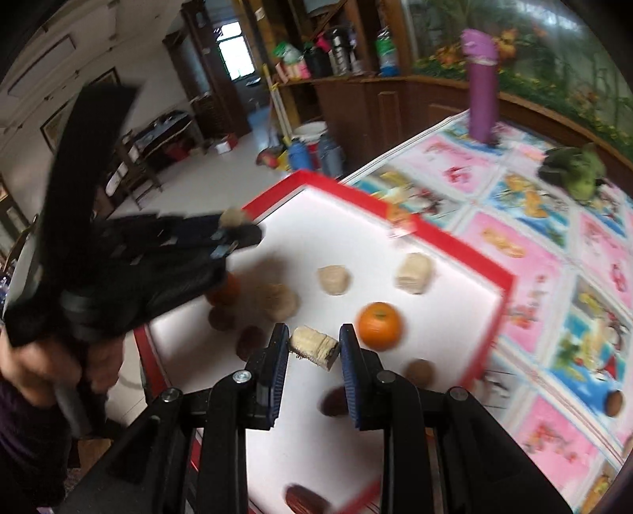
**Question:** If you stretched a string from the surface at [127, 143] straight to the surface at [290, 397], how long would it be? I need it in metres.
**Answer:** Approximately 3.429 metres

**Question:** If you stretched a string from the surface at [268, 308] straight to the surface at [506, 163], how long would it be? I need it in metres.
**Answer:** Approximately 0.404 metres

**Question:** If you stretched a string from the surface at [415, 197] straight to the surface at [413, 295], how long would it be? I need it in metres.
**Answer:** Approximately 0.139 metres

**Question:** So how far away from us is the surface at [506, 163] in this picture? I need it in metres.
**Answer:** Approximately 0.270 metres

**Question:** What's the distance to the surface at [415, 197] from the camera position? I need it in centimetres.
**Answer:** Approximately 26.0 centimetres

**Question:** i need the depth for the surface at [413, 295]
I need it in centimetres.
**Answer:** Approximately 17.9 centimetres

